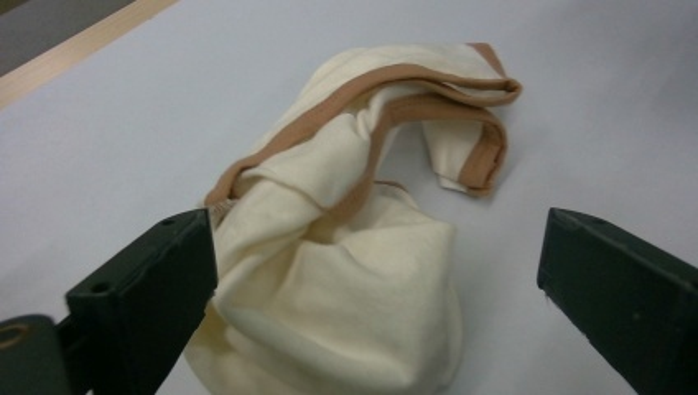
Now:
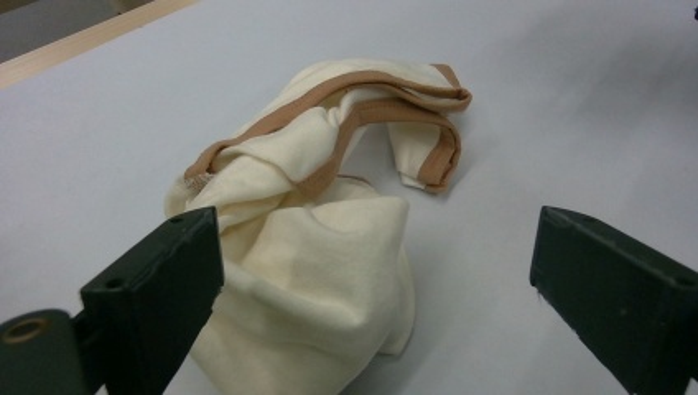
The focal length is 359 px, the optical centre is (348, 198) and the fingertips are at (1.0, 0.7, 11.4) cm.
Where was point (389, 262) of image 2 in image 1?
[438, 308]
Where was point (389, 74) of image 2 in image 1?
[425, 68]
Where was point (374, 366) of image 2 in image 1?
out of view
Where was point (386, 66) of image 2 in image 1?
[420, 55]
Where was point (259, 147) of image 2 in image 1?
[283, 170]
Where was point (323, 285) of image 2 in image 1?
[366, 337]
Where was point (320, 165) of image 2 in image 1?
[352, 186]
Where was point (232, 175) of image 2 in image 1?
[256, 206]
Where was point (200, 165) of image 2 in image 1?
[220, 191]
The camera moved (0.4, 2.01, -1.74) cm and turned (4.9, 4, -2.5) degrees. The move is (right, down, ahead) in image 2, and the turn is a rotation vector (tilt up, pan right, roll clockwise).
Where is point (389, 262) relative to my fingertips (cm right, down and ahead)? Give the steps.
In image 1: (438, 308)
Lens distortion: small
Without the rotation = (438, 308) rotated by (-4.9, -4, 2.5) degrees = (409, 344)
Disparity in y = 344 - 262 = 82 px
Pixels from centre = 344 - 198 = 146 px
Depth = (focal length * move down - pixels from centre * move ahead) / disparity = (359 * 2.01 - 146 * (-1.74)) / 82 = (721.59 - (-254.04)) / 82 = 975.63 / 82 = 11.9 cm
Right of the camera = (x - centre x) * depth / focal length = (389 - 348) * 11.9 / 359 = 1.4 cm
Down from the camera = (y - centre y) * depth / focal length = (262 - 198) * 11.9 / 359 = 2.1 cm
Offset = (right, down, depth) - fingertips = (1.4, 2.1, 11.9) - (1.0, 0.7, 11.4) = (0.4, 1.4, 0.5) cm
Between the fingers? maybe
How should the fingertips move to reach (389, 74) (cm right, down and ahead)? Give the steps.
In image 1: (425, 68)
Lens distortion: small
Without the rotation = (425, 68) rotated by (-4.9, -4, 2.5) degrees = (402, 106)
Disparity in y = 106 - 74 = 32 px
Pixels from centre = 106 - 198 = -92 px
Depth = (focal length * move down - pixels from centre * move ahead) / disparity = (359 * 2.01 - (-92) * (-1.74)) / 32 = (721.59 - 160.08) / 32 = 561.51 / 32 = 17.5 cm
Right of the camera = (x - centre x) * depth / focal length = (389 - 348) * 17.5 / 359 = 2.0 cm
Down from the camera = (y - centre y) * depth / focal length = (74 - 198) * 17.5 / 359 = -6.0 cm
Offset = (right, down, depth) - fingertips = (2.0, -6.0, 17.5) - (1.0, 0.7, 11.4) = (1.0, -6.7, 6.1) cm
Between the fingers? no
